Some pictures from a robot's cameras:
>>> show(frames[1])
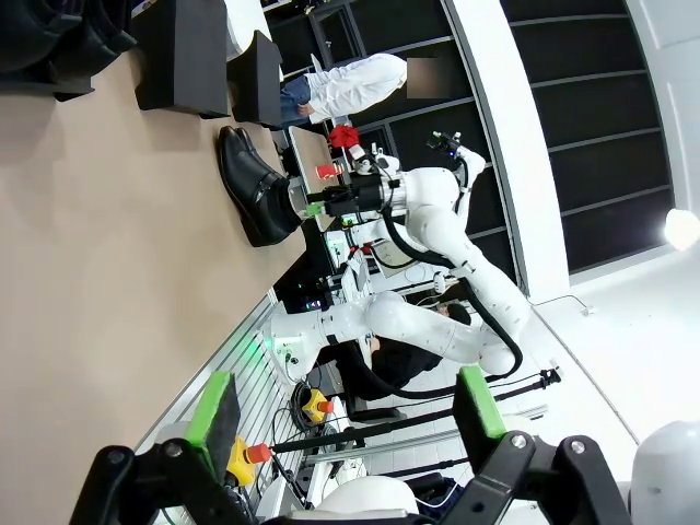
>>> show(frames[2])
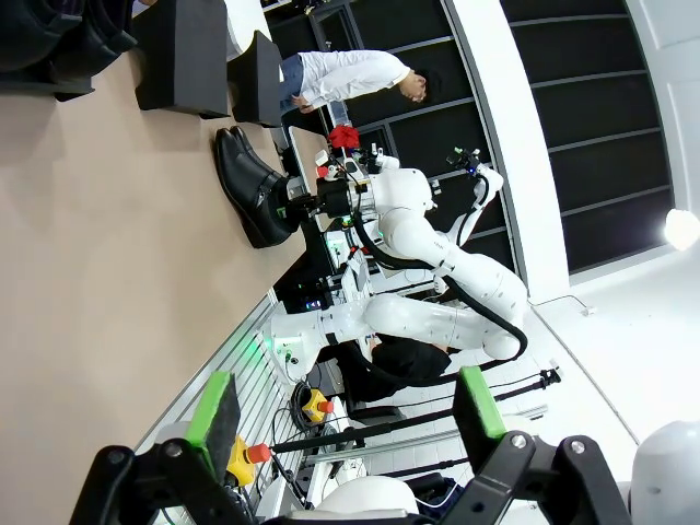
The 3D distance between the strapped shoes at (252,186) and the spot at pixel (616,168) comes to 14 ft.
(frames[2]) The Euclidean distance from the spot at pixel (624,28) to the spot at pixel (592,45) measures 2 ft.
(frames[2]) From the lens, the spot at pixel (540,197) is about 12 ft away.
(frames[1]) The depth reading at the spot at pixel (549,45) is 11 ft.
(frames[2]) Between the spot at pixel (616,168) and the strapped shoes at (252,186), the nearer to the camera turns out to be the strapped shoes at (252,186).
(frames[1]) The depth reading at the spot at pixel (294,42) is 13 ft.
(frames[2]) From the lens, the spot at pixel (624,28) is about 10 ft away.
